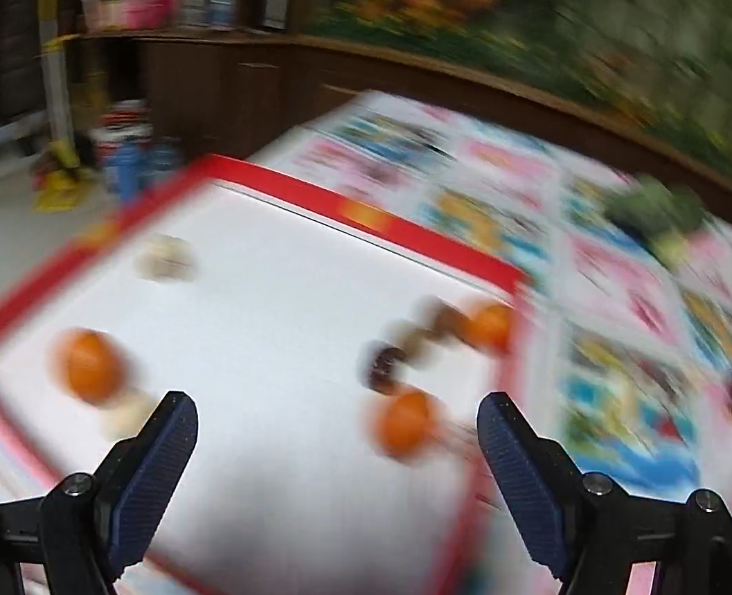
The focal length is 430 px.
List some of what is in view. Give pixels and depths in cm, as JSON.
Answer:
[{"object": "orange", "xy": [406, 423], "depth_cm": 17.8}, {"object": "red-rimmed tray", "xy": [232, 177], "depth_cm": 32.9}, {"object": "dark date", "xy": [386, 368], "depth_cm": 22.5}]

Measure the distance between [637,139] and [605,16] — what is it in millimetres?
387

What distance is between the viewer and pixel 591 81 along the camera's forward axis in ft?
3.435

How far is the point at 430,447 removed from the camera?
199 mm

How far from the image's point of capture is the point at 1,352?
0.574 ft

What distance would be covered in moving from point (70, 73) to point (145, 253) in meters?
2.124

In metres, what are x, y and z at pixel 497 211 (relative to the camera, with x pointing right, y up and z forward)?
(0.133, 0.085, 0.409)

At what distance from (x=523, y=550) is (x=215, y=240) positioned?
267mm

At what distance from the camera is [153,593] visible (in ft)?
0.411

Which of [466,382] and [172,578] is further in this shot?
[466,382]

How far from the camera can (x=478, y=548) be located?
167mm

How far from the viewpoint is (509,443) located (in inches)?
3.66

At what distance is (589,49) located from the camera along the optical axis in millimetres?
1000

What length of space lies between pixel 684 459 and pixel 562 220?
11.17 inches

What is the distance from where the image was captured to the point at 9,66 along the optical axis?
201.2 centimetres

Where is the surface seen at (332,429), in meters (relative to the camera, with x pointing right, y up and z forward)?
(-0.015, -0.063, 0.197)

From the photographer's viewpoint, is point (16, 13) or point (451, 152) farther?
point (16, 13)

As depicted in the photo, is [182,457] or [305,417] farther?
[305,417]
